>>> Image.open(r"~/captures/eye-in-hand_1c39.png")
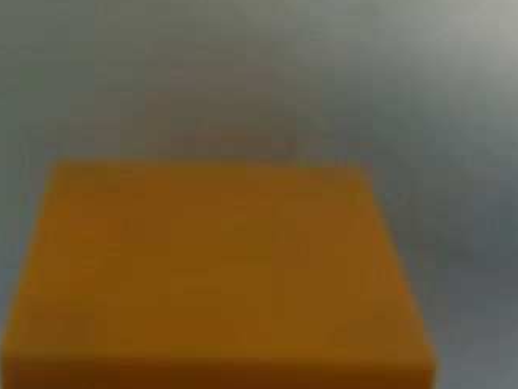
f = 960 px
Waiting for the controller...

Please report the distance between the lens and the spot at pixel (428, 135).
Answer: 14.9 centimetres
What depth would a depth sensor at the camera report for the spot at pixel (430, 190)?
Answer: 15.3 centimetres
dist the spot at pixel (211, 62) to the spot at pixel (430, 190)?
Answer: 4.0 centimetres
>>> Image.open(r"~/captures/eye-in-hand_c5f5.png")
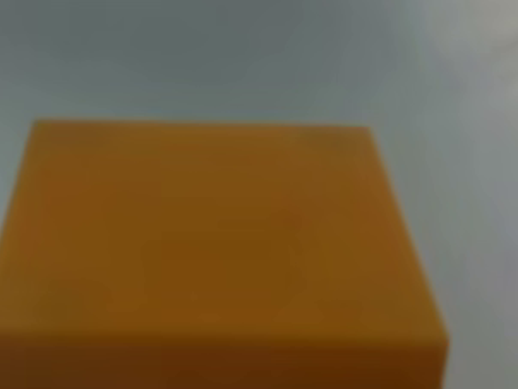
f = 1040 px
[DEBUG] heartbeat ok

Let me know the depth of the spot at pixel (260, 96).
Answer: 23.9 centimetres
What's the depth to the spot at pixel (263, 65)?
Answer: 23.5 centimetres
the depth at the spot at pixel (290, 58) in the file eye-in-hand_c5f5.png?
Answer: 23.4 centimetres
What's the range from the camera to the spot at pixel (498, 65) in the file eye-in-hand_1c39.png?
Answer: 14.3 centimetres
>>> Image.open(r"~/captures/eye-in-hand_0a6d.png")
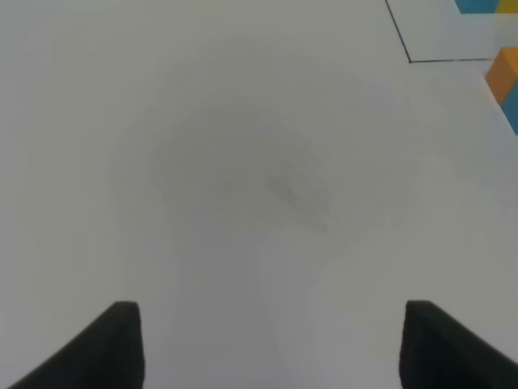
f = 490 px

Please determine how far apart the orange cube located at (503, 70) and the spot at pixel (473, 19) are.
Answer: 11.9 centimetres
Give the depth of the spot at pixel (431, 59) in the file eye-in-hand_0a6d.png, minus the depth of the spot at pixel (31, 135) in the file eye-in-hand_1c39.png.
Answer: 38.0 centimetres
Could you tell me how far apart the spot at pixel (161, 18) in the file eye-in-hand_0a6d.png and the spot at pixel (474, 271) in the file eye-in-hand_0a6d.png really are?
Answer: 41.7 centimetres
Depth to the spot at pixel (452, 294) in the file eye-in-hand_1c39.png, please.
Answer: 16.2 centimetres
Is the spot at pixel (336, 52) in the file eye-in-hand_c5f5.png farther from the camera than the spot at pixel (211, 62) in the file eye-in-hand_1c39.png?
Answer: yes
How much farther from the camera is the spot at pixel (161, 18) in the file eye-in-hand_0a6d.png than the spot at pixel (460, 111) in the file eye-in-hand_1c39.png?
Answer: 41.3 centimetres
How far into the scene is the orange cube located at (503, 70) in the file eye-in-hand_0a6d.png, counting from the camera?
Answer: 48.7 centimetres
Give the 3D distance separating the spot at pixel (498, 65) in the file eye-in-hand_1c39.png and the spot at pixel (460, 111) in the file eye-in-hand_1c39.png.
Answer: 0.9 centimetres
